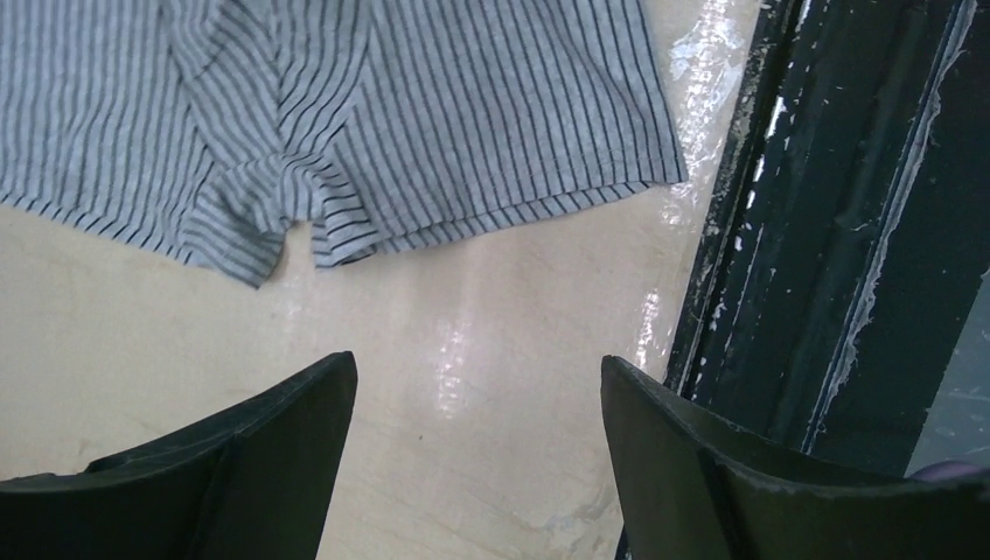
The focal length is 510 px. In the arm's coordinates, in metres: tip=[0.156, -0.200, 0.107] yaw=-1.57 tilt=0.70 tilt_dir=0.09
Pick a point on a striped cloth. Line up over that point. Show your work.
Striped cloth: pixel (420, 123)
Going straight down, the gripper lands at: (501, 303)
Offset right in the image ≈ -0.037 m
Offset up in the image ≈ 0.084 m
Image right, in the arm's axes = (cos(yaw), sin(yaw)) = (cos(-1.57), sin(-1.57)) = (0.001, -1.000)
Image up, in the arm's axes = (-sin(yaw), cos(yaw)) = (1.000, 0.001)
Move = offset right × image right + offset up × image up = -0.037 × (0.001, -1.000) + 0.084 × (1.000, 0.001) = (0.084, 0.037) m
Target = tip + move = (0.156, -0.200) + (0.084, 0.037) = (0.240, -0.163) m
Distance to move = √(0.084² + 0.037²) = 0.092 m
Lined up before moving (within 0.02 m)? 0.092 ≥ 0.02, so no
